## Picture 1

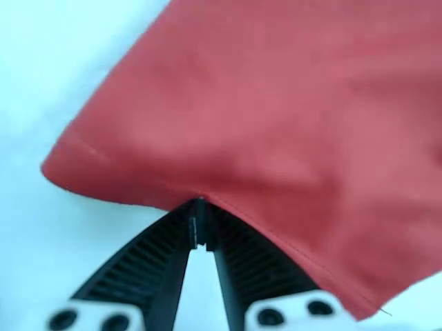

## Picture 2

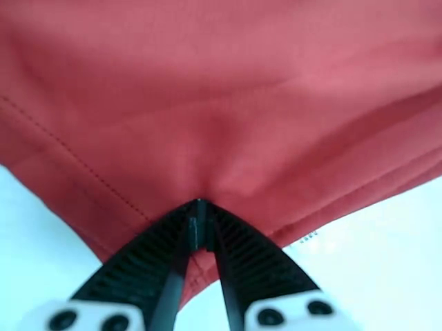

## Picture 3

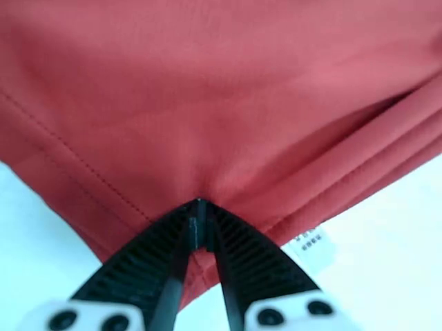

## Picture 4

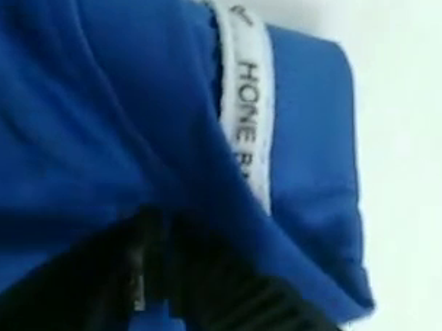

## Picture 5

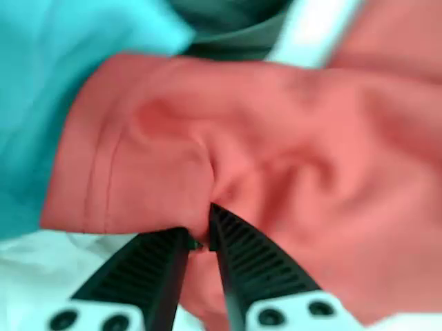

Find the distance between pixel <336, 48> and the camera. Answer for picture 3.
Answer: 0.124 m.
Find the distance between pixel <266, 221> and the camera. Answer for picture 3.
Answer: 0.137 m.
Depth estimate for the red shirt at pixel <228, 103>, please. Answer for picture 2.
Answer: 0.111 m.
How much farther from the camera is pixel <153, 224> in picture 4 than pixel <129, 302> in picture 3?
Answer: 0.047 m.
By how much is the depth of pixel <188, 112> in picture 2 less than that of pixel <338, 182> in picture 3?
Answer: 0.027 m.
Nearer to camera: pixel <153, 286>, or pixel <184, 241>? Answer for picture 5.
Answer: Pixel <153, 286>.
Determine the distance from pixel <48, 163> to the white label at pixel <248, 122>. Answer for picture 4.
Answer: 0.039 m.
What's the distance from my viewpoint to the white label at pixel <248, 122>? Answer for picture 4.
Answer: 0.122 m.
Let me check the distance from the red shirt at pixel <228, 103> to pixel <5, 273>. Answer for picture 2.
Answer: 0.116 m.
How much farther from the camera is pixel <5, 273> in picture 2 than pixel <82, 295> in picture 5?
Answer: 0.049 m.
